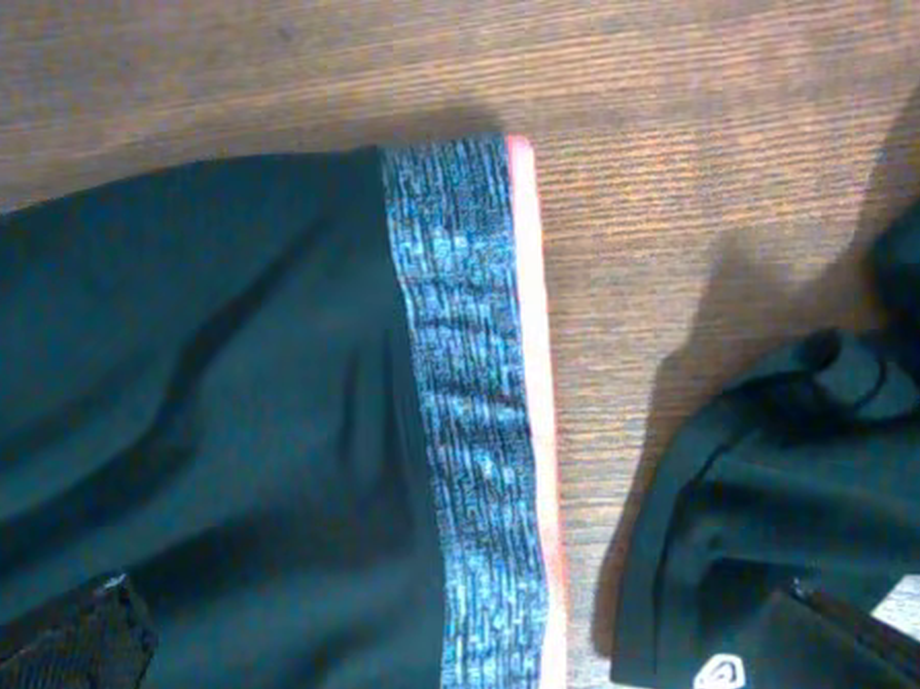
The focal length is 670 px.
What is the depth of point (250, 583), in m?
0.23
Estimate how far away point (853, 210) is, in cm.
21.8
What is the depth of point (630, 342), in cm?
22.5
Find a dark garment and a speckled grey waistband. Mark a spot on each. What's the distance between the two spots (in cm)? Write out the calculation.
Dark garment: at (900, 453), depth ≈ 18.3 cm
Speckled grey waistband: at (447, 177), depth ≈ 21.1 cm
Difference in the image plane ≈ 15.1 cm
Depth difference = 21.1 − 18.3 = 2.8 cm
Distance = √(difference in the image plane² + depth difference²) = √(15.1² + 2.8²) = 15.4 cm
